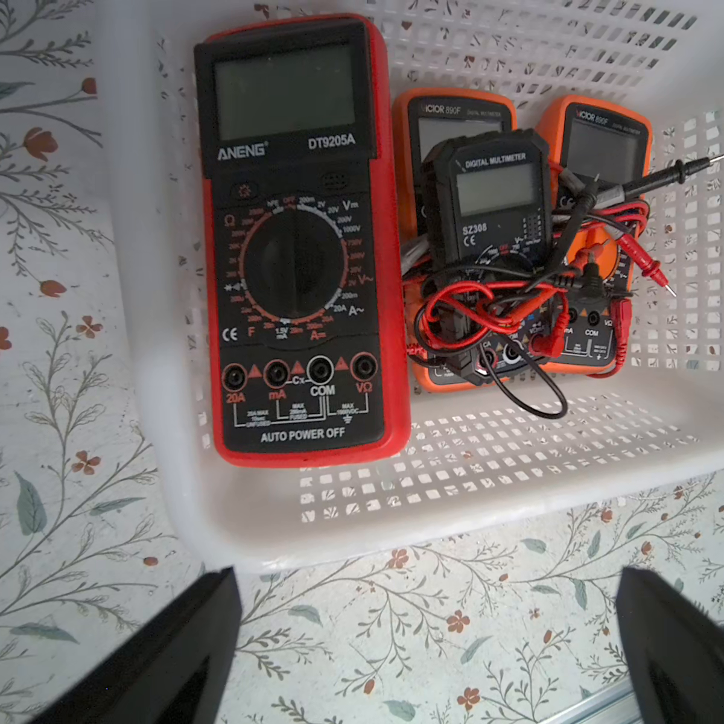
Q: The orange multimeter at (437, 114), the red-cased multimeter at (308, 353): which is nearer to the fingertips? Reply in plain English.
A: The nearer one: the red-cased multimeter.
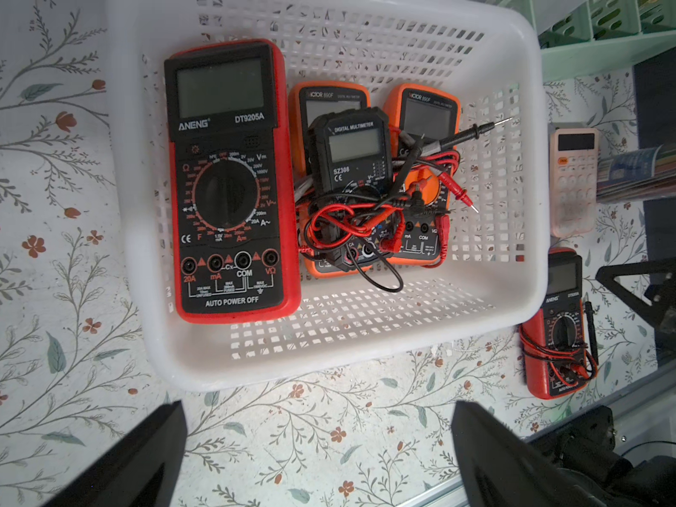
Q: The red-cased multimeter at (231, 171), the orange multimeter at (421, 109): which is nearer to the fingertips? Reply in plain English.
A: The nearer one: the red-cased multimeter.
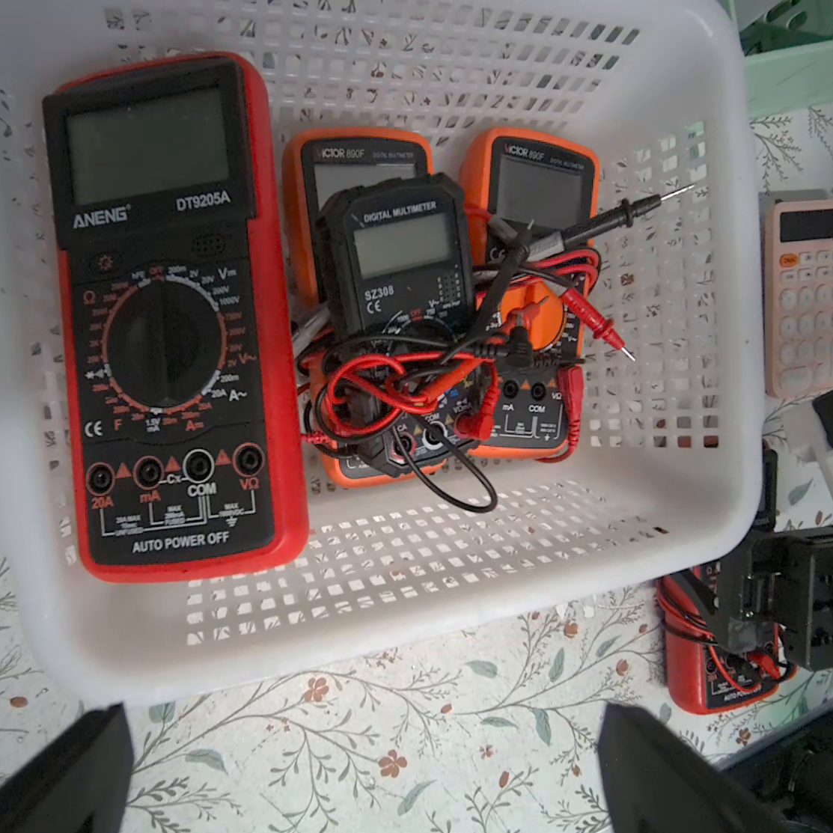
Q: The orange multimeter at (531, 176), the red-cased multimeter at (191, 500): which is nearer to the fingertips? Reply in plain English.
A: The nearer one: the red-cased multimeter.
